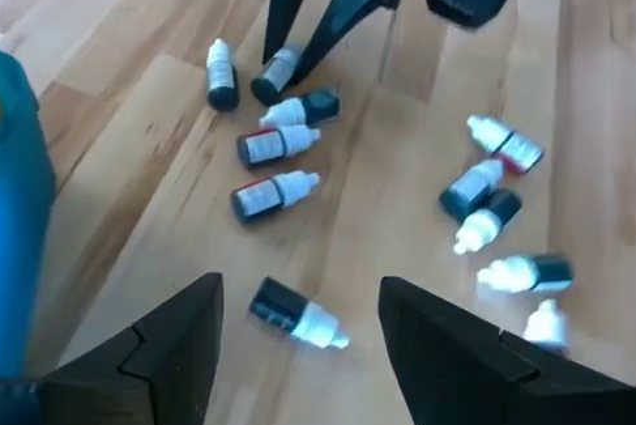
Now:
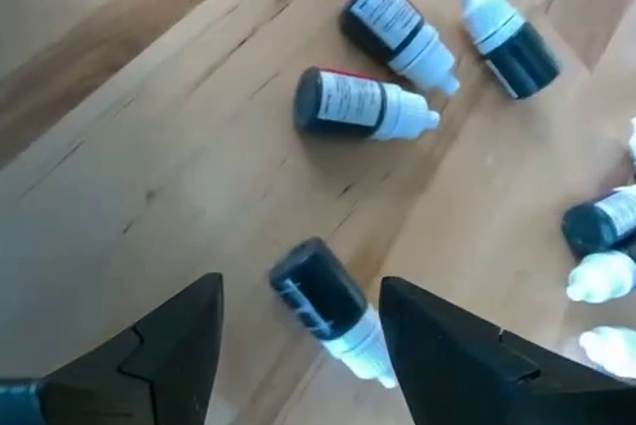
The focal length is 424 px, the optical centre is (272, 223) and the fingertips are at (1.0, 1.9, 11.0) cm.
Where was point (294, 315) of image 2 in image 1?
[269, 323]
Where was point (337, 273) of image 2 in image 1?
[286, 287]
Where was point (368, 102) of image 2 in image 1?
[270, 193]
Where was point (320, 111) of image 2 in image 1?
[247, 212]
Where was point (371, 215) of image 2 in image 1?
[305, 250]
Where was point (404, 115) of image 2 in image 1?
[293, 188]
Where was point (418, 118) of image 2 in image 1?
[302, 184]
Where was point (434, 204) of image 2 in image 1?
[344, 227]
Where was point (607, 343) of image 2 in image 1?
[497, 272]
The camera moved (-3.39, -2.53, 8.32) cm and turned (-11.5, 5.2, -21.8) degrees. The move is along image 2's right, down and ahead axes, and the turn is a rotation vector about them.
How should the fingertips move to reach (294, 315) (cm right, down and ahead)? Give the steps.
In image 1: (269, 323)
Lens distortion: small
Without the rotation = (269, 323) rotated by (11.5, -5.2, 21.8) degrees = (211, 223)
Parallax in y = 223 - 315 = -92 px
Pixels from centre = 223 - 223 = 0 px
Depth = (focal length * move down - pixels from centre * move ahead) / parallax = (424 * (-2.53) - 0 * 8.32) / (-92) = (-1072.72 - 0) / (-92) = -1072.72 / (-92) = 11.7 cm
Right of the camera = (x - centre x) * depth / focal length = (294 - 272) * 11.7 / 424 = 0.6 cm
Down from the camera = (y - centre y) * depth / focal length = (315 - 223) * 11.7 / 424 = 2.5 cm
Offset = (right, down, depth) - fingertips = (0.6, 2.5, 11.7) - (1.0, 1.9, 11.0) = (-0.4, 0.6, 0.7) cm
Between the fingers? yes
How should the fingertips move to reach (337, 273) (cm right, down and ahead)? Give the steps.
In image 1: (286, 287)
Lens distortion: small
Without the rotation = (286, 287) rotated by (11.5, -5.2, 21.8) degrees = (240, 197)
Parallax in x = 240 - 337 = -97 px
Pixels from centre = 240 - 272 = -32 px
Depth = (focal length * move right - pixels from centre * move ahead) / parallax = (424 * (-3.39) - (-32) * 8.32) / (-97) = (-1437.36 - (-266.24)) / (-97) = -1171.12 / (-97) = 12.1 cm
Right of the camera = (x - centre x) * depth / focal length = (337 - 272) * 12.1 / 424 = 1.9 cm
Down from the camera = (y - centre y) * depth / focal length = (273 - 223) * 12.1 / 424 = 1.4 cm
Offset = (right, down, depth) - fingertips = (1.9, 1.4, 12.1) - (1.0, 1.9, 11.0) = (0.9, -0.5, 1.1) cm
Between the fingers? maybe
